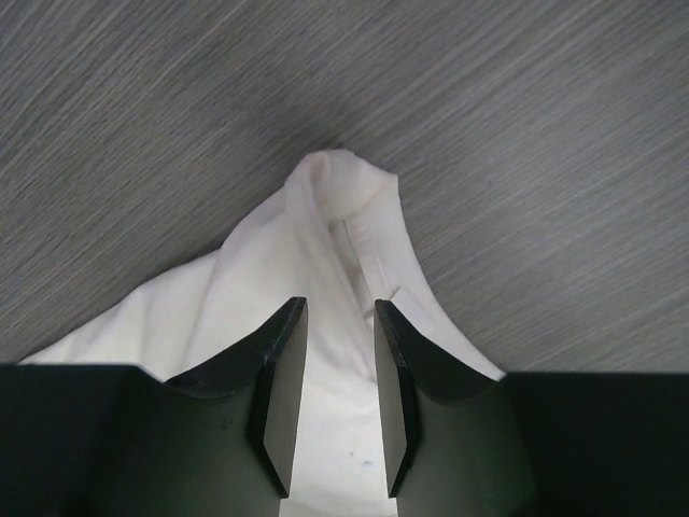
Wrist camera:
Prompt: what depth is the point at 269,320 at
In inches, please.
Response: 4.6

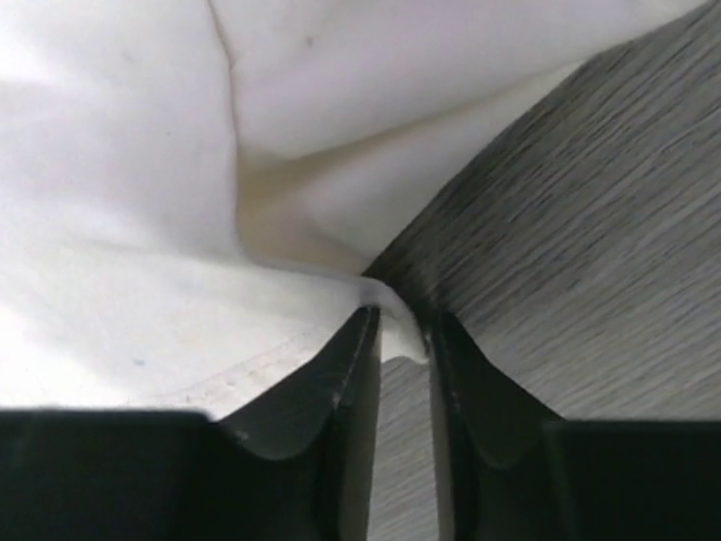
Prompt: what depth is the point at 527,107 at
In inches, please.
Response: 4.1

